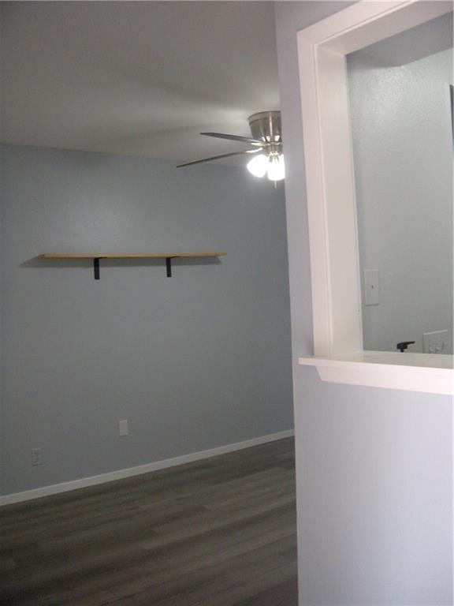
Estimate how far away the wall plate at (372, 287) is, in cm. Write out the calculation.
Edges: (371, 268), (371, 306)
Actual span ≈ 12.0 cm
Span in the image = 306 − 268 = 38 px
Focal length ≈ 610 px
Depth = focal length × actual span / span in the image = 610 × 12.0 / 38 = 192.6 cm
